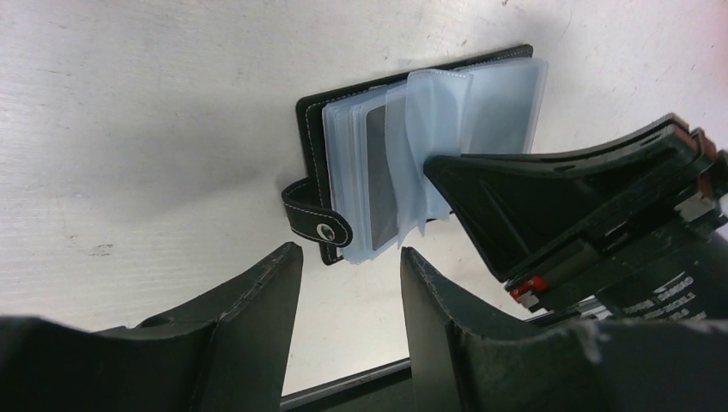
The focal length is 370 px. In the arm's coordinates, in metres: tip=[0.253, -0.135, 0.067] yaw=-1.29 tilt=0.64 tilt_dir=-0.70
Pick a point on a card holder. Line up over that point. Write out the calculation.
Card holder: pixel (319, 225)
Going straight down, the gripper lands at: (319, 221)
Gap right in the picture ~ 0.000 m
Gap up in the picture ~ -0.002 m
Picture right, in the arm's axes = (cos(yaw), sin(yaw)) = (cos(-1.29), sin(-1.29)) = (0.277, -0.961)
Picture up, in the arm's axes = (-sin(yaw), cos(yaw)) = (0.961, 0.277)
Move = gap right * picture right + gap up * picture up = 0.000 * (0.277, -0.961) + (-0.002) * (0.961, 0.277) = (-0.002, -0.001) m
New position = tip + move = (0.253, -0.135) + (-0.002, -0.001) = (0.251, -0.136) m
Distance to move = sqrt((-0.002)**2 + (-0.001)**2) = 0.002 m
Lined up before moving (within 0.02 m)? 0.002 < 0.02, so yes
